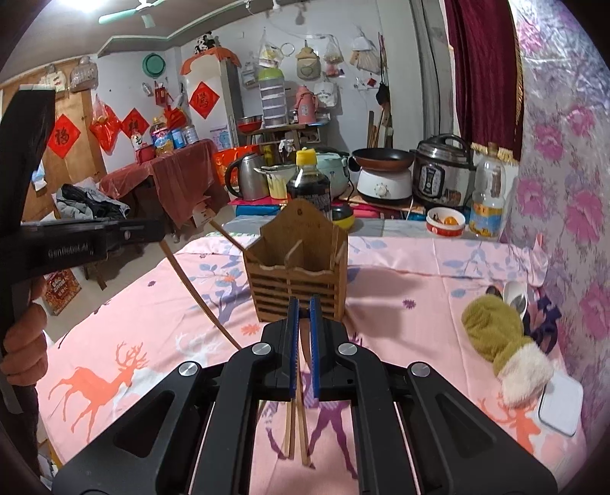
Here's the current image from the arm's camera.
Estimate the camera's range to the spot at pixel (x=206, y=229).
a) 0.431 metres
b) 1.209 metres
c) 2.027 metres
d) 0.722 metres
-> c)
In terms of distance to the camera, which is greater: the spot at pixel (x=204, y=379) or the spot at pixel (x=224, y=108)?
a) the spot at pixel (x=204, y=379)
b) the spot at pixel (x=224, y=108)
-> b)
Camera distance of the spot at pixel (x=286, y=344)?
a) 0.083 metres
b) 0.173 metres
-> a)
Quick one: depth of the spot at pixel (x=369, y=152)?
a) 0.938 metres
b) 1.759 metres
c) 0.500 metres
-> a)
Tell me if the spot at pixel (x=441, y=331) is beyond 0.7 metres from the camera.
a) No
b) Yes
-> a)
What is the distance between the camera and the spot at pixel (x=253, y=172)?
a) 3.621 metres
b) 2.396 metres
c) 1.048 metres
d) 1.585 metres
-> c)
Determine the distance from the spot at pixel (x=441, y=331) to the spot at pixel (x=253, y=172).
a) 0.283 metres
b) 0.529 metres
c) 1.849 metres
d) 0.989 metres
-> d)
